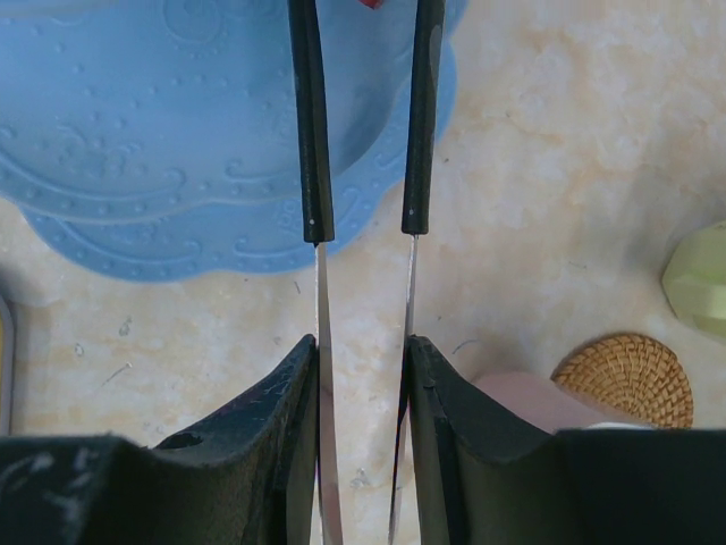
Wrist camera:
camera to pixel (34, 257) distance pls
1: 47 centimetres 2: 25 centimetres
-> 2
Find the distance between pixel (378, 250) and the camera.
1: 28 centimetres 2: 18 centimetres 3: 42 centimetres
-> 1
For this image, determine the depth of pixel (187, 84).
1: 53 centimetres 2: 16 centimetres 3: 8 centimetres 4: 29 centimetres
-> 2
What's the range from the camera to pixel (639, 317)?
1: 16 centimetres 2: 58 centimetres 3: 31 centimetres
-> 3
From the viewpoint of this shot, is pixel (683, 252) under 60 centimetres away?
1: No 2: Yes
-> 2
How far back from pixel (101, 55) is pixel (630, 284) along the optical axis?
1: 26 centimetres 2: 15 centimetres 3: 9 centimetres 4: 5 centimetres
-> 2
